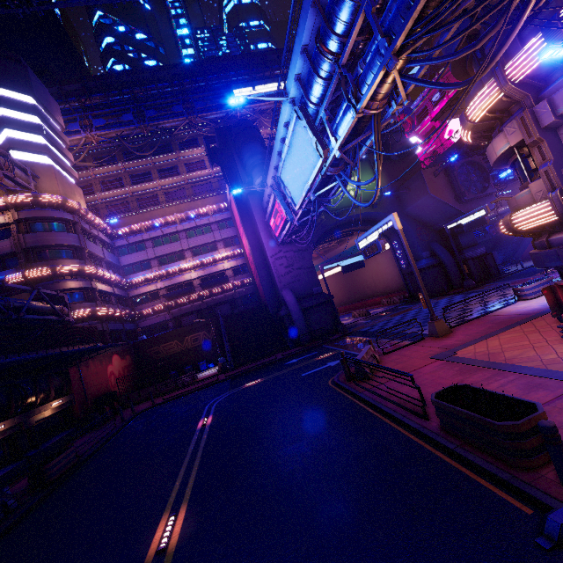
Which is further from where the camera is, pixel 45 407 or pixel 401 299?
pixel 401 299

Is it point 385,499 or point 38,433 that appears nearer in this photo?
point 385,499

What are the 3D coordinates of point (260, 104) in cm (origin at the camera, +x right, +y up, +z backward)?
(-363, 3115, -4947)

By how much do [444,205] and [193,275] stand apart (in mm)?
33464

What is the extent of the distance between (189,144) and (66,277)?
36.1m

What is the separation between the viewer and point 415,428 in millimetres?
7359

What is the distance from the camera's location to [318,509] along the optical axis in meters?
5.92

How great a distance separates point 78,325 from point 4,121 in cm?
2280

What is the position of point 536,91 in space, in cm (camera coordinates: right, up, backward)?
(860, 643, -951)

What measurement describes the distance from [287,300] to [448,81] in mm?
54930

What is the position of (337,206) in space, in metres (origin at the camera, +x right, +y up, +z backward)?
(6.41, 8.63, -32.31)

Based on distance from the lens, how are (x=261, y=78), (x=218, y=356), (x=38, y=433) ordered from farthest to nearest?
(x=261, y=78) → (x=218, y=356) → (x=38, y=433)

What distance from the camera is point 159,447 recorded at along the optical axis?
514 inches

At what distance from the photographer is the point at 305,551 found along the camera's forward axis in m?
5.03

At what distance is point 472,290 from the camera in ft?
93.1

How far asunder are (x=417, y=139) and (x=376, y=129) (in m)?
61.8

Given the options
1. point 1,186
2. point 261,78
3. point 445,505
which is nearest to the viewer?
point 445,505

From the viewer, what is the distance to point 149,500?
8.62 m

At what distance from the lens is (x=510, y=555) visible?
389 cm

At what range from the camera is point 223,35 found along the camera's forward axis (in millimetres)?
78188

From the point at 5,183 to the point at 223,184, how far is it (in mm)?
32216

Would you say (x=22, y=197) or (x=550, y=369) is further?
(x=22, y=197)

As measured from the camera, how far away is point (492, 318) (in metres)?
15.3
